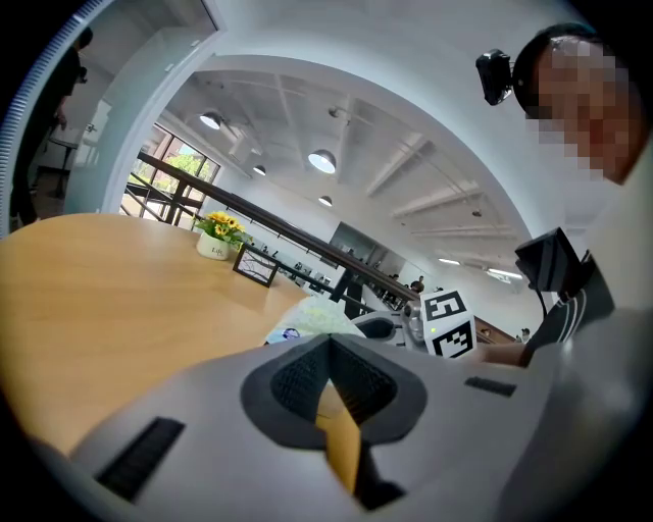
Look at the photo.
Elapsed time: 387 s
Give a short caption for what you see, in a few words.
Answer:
Gripper beside a wooden table indoors
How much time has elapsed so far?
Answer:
387 seconds have elapsed.
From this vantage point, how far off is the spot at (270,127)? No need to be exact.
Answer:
approx. 318 cm
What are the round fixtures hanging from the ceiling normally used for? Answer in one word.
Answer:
Lighting
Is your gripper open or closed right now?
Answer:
Your view shows the gripper's jaws at least partly open, with a gap between them.
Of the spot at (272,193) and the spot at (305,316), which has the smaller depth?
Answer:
the spot at (305,316)
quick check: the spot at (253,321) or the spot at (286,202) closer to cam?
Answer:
the spot at (253,321)
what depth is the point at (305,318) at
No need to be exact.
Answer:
approx. 19 cm
